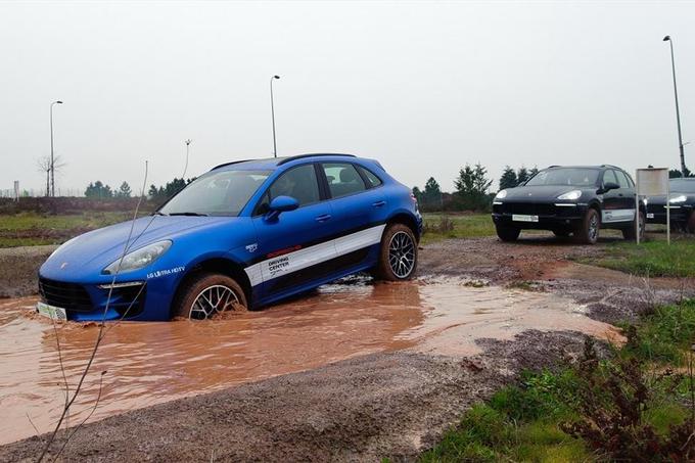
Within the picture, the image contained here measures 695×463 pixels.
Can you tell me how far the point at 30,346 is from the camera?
5188 millimetres

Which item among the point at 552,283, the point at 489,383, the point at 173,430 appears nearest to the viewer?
the point at 173,430

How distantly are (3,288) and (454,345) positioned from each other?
273 inches

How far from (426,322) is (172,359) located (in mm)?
2356

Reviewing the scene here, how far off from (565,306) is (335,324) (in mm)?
2308

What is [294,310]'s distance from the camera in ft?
21.5

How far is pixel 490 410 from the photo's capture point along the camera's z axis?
3.51m

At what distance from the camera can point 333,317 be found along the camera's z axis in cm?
614

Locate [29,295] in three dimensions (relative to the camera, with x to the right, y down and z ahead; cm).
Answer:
(-416, 84, 860)

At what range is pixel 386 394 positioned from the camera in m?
3.49

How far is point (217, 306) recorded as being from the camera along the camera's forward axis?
5883 mm

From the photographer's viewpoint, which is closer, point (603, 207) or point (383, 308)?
point (383, 308)

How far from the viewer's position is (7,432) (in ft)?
10.6

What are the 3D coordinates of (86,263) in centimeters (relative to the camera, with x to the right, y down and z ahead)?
(-223, 27, 561)

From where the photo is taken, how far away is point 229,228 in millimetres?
6176

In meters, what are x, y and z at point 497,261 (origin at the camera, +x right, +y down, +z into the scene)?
(2.36, 0.47, 10.35)

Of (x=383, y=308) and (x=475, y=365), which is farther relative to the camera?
(x=383, y=308)

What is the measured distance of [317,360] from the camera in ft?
14.9

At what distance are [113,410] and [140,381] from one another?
52cm

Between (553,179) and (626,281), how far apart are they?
6.31m

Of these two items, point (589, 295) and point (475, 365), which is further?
point (589, 295)

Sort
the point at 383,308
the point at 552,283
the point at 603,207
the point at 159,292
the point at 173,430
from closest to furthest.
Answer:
the point at 173,430 < the point at 159,292 < the point at 383,308 < the point at 552,283 < the point at 603,207

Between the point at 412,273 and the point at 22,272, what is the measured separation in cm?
596
